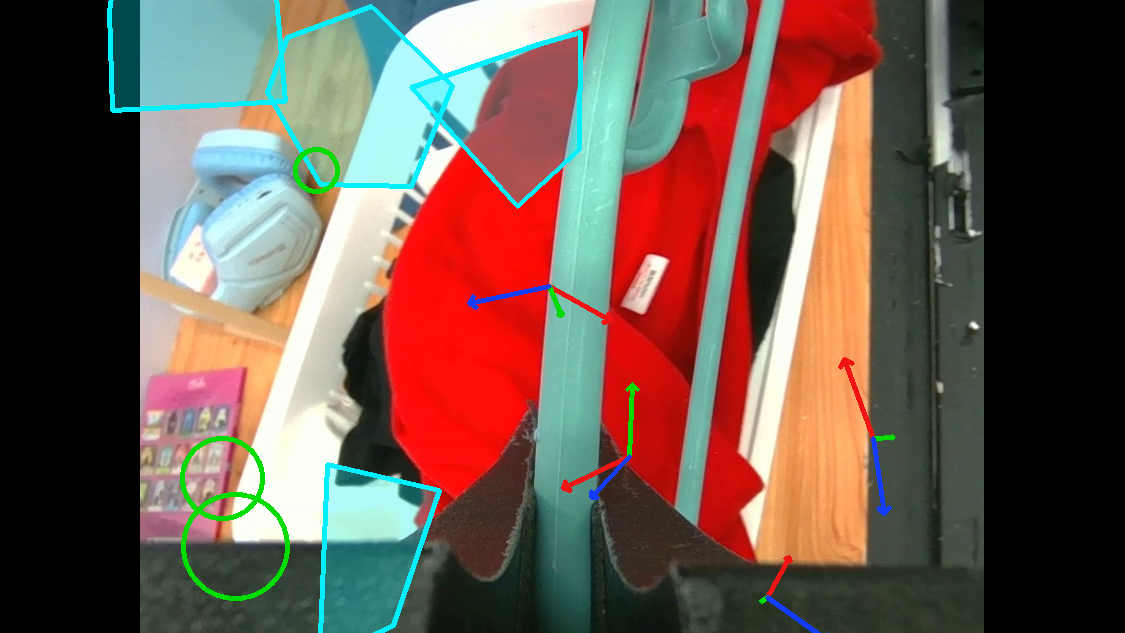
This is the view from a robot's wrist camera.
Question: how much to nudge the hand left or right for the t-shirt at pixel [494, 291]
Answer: 3.5cm left

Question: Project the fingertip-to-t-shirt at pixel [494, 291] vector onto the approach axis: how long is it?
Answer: about 12.9cm

